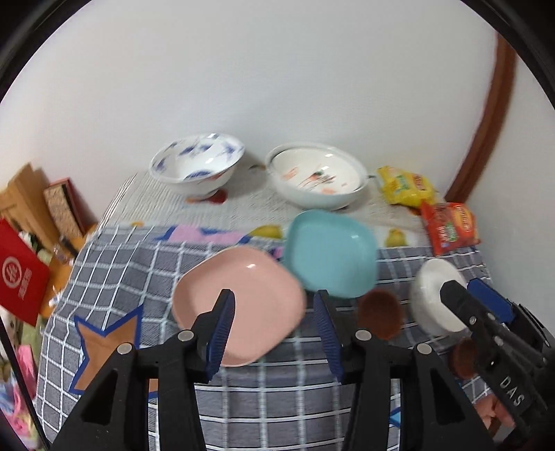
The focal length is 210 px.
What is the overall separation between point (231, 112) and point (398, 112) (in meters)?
0.392

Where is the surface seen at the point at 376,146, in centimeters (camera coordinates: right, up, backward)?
(25.9, 24.0, -45.7)

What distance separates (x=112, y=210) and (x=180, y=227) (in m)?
0.204

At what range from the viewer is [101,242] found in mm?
306

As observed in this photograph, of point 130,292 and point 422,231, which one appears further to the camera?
point 422,231

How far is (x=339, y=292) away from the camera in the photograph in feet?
0.941

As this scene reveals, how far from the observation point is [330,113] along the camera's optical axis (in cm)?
40.0

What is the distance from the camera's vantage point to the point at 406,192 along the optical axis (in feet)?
1.317

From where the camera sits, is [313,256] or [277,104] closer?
[313,256]

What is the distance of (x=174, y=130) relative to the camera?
407 millimetres

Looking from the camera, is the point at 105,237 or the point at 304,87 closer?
the point at 105,237

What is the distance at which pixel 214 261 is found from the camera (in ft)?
0.923

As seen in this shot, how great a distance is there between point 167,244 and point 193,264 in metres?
0.059

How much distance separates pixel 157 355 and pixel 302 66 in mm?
482

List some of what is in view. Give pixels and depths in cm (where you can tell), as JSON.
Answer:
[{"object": "grey checked cloth", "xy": [114, 264], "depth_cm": 27.5}, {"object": "shallow plate", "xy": [239, 302]}]

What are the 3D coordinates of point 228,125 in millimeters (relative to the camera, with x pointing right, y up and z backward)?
(-101, 258, -415)

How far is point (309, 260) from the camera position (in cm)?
31.8
